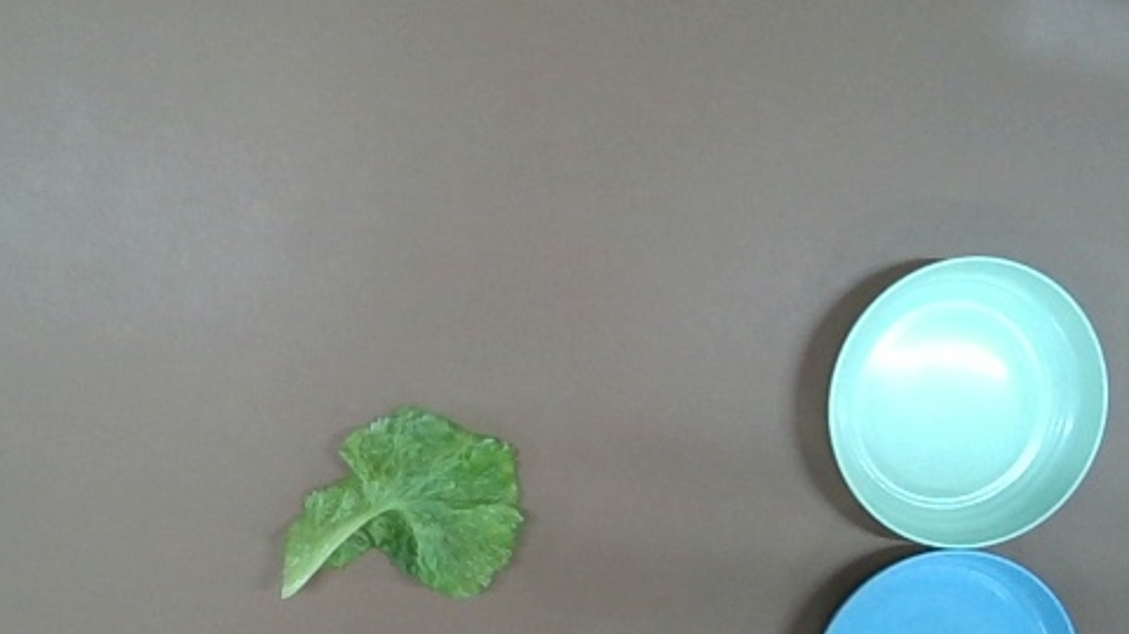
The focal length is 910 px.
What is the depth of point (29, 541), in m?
0.601
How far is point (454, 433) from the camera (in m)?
0.610
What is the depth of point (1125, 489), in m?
0.655
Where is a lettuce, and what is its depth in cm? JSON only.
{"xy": [426, 496], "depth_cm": 60.6}
